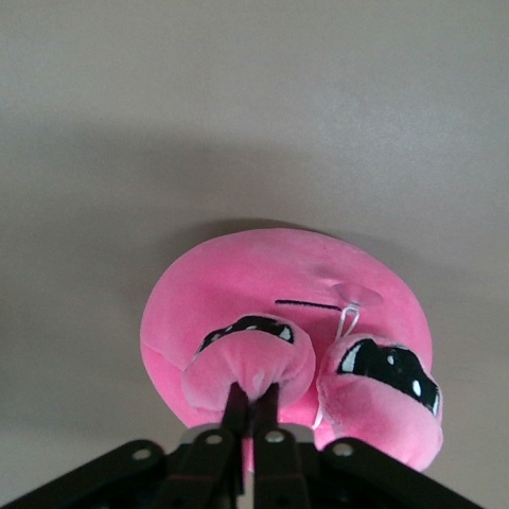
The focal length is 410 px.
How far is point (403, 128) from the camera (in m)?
0.298
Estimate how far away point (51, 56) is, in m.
0.289
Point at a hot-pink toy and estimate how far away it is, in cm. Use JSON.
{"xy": [298, 302], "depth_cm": 22.6}
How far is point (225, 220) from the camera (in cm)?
31.8
